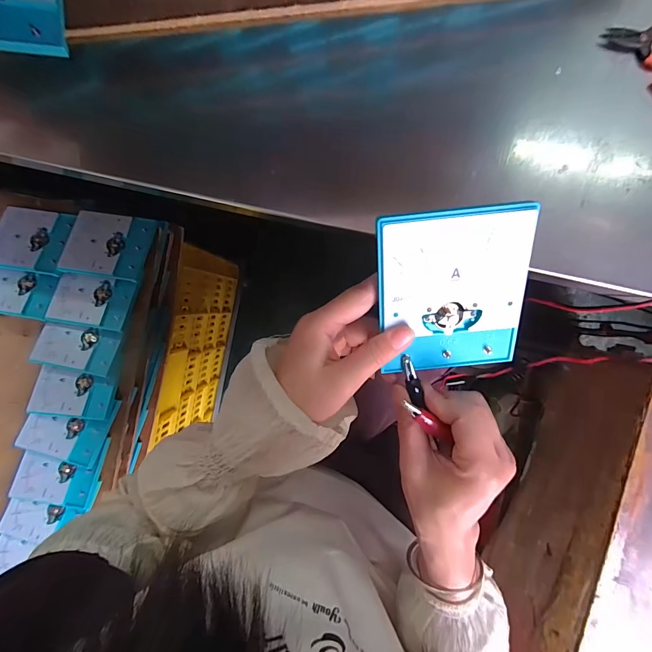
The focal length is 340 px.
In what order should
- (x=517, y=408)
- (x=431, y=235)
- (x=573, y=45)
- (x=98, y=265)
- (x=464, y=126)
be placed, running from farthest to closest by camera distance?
(x=517, y=408)
(x=98, y=265)
(x=464, y=126)
(x=573, y=45)
(x=431, y=235)

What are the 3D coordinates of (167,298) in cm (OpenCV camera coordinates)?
(-27.1, -4.7, 58.8)

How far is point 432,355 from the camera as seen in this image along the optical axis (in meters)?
0.254

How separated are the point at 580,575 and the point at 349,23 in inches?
24.83

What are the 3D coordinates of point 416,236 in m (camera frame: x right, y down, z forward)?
(0.056, -0.055, 0.212)

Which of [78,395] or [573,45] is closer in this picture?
[573,45]

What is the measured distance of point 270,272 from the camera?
105.6cm

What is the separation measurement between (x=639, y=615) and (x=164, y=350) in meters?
0.730

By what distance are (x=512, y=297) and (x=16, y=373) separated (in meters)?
0.703

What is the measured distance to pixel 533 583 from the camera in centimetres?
48.3

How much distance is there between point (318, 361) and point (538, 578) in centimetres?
50.4

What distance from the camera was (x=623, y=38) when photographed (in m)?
0.252

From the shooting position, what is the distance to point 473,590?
277mm

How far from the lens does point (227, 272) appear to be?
0.906 metres

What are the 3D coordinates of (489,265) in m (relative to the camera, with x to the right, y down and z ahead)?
(0.105, -0.039, 0.220)

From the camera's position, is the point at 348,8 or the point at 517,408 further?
the point at 517,408

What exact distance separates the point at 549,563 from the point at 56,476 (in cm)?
68.8

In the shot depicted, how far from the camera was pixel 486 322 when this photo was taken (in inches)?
9.44

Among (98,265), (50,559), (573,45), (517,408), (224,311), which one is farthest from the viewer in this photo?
(224,311)

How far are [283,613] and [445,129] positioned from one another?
1.566ft

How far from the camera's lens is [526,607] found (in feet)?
1.591

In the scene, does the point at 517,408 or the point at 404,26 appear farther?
the point at 517,408

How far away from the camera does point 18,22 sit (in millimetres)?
256
